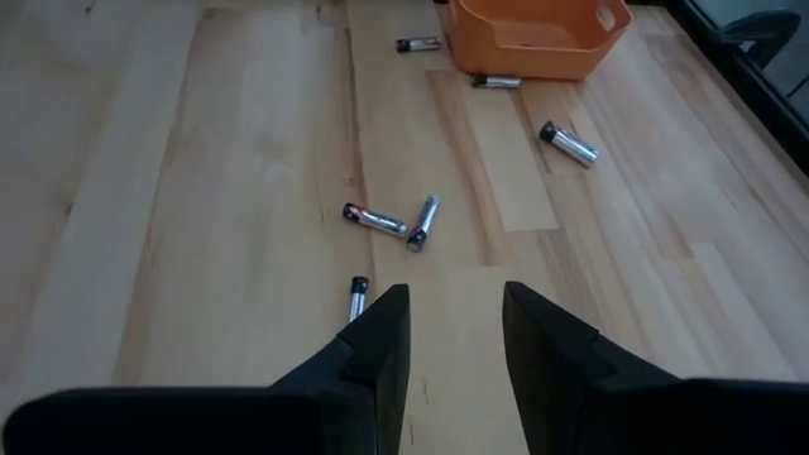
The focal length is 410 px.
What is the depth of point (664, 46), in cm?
45.0
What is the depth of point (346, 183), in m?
0.293
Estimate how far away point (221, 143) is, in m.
0.298
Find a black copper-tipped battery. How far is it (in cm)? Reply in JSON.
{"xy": [358, 214], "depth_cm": 27.1}
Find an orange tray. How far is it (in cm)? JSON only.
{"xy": [526, 27], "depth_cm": 42.6}
